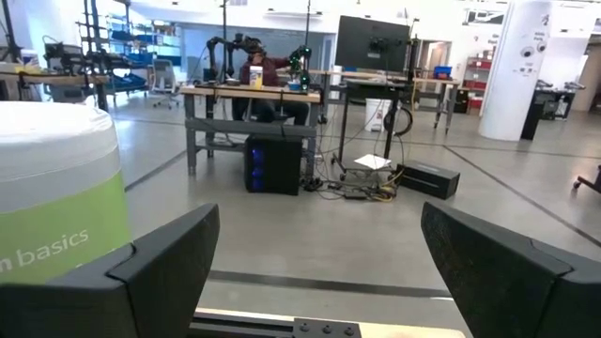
[INFO] fingers to the canister at pixel (57, 188) forward along the gripper's axis: 28 millimetres
[INFO] the canister at pixel (57, 188) lateral side relative to the gripper: left
